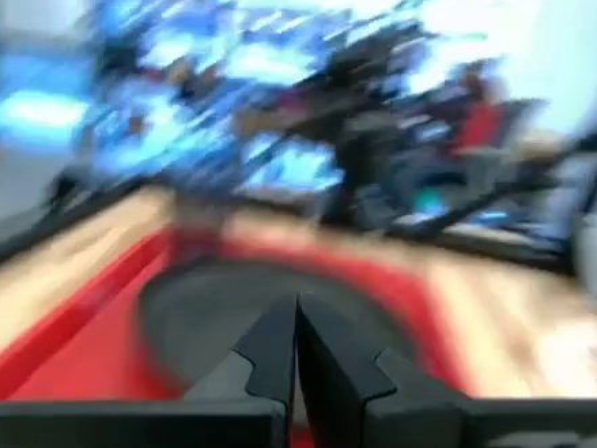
Report the depth difference of the spot at [584, 259] with respect to the spot at [388, 121]. Reply in plain English. -> by 0.4 ft
camera to the spot at [172, 66] distance pls
Reply in plain English. -> Roughly 9.9 ft from the viewpoint.
Say the depth of the spot at [46, 90]. Reply in plain English. -> That's 10.2 ft.
How much distance separates the camera from the spot at [45, 123]? Reply in plain English. -> It's roughly 10.3 ft from the lens.
Which is the more distant of the spot at [419, 294] and the spot at [114, 100]? Reply in plain English. -> The spot at [114, 100] is more distant.
Length of the straight line joining the spot at [45, 123] and the spot at [388, 121]? Reply in plain English. -> Somewhere around 10.9 ft.
